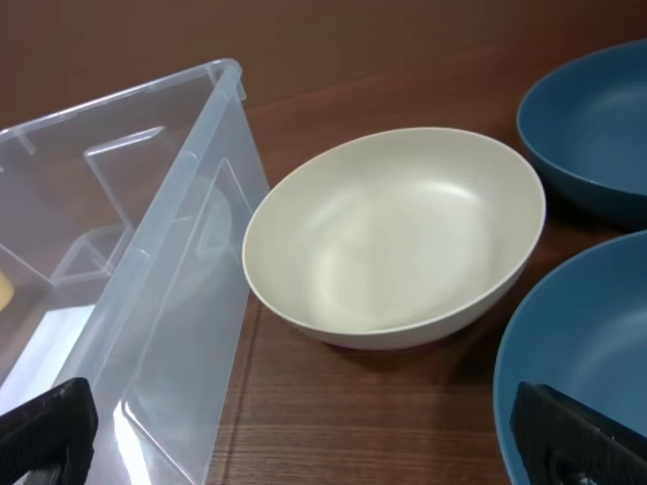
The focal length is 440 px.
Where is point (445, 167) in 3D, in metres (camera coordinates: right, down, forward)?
(0.096, -0.059, 0.344)

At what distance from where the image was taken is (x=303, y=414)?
0.844 ft

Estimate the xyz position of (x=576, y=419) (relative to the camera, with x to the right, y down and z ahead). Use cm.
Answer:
(4.4, 3.1, 7.6)

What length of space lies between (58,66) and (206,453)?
613 millimetres

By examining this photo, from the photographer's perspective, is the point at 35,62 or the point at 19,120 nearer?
the point at 35,62

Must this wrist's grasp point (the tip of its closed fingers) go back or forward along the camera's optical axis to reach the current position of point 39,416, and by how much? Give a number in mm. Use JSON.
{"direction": "back", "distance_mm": 21}

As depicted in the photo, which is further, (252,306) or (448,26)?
(448,26)

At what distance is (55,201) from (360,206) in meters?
0.318

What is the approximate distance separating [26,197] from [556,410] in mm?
491

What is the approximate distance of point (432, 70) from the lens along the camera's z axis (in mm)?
538

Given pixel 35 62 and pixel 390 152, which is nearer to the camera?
pixel 390 152

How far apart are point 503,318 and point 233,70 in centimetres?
26.1

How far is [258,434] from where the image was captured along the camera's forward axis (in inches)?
10.10

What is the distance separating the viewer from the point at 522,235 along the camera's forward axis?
0.863 ft

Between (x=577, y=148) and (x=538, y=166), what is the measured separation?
76 millimetres

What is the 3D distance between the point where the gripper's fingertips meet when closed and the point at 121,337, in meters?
0.112

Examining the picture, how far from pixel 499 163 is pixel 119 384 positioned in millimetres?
267

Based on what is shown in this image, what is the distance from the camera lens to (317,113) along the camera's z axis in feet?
1.798

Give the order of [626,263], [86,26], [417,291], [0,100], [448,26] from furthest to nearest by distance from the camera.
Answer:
[0,100] > [86,26] > [448,26] > [417,291] > [626,263]

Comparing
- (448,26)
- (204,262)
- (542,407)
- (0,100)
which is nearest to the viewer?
(542,407)

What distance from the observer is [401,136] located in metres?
0.360

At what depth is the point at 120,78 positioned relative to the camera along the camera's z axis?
2.041 ft

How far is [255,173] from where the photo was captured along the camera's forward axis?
36.3cm

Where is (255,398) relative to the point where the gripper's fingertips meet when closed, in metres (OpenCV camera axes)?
(-0.041, 0.064, 0.180)

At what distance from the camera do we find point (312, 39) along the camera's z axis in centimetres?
56.2

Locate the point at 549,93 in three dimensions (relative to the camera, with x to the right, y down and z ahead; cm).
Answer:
(17.9, -11.8, 34.7)

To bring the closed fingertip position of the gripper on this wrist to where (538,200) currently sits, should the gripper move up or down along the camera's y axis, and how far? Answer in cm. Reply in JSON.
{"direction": "up", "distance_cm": 5.9}
